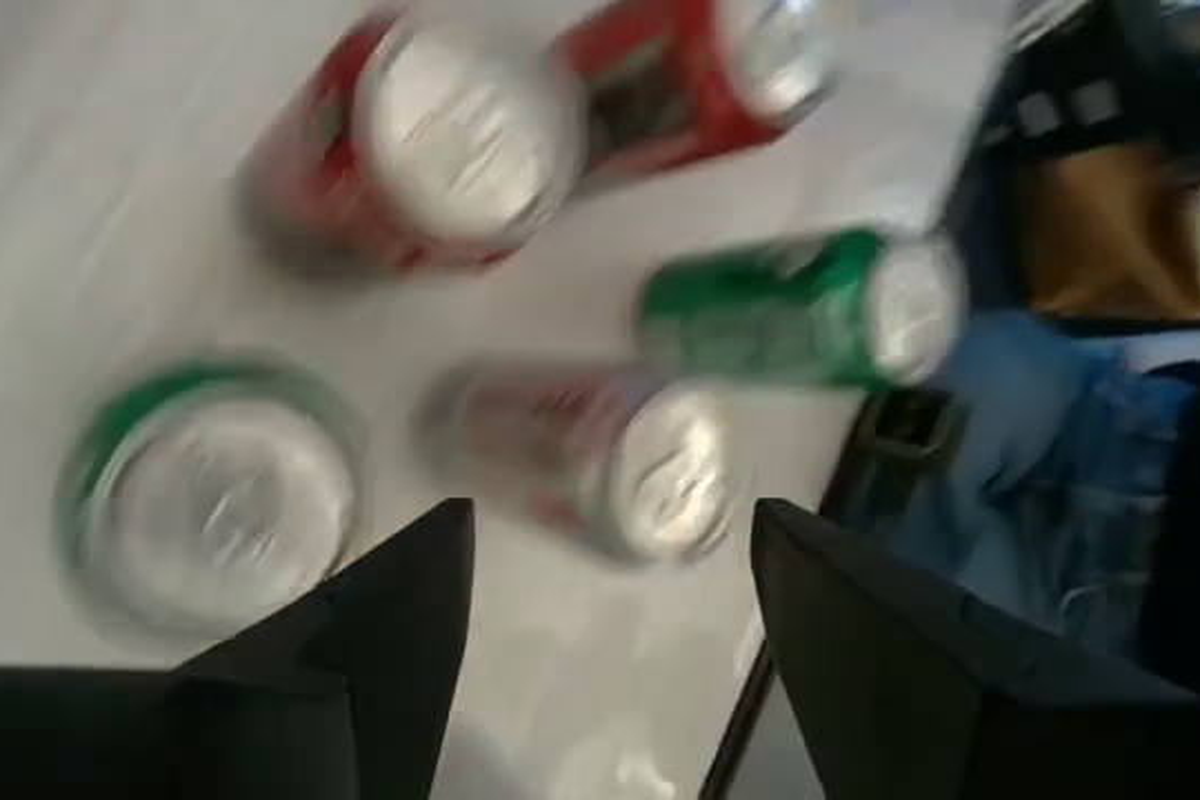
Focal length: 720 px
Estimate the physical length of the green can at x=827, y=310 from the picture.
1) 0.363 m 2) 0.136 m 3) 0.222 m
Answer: 2
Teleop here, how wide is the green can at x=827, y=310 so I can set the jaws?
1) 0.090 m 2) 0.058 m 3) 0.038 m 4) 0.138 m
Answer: 2
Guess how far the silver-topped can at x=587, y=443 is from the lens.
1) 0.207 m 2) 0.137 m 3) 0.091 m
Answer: 1
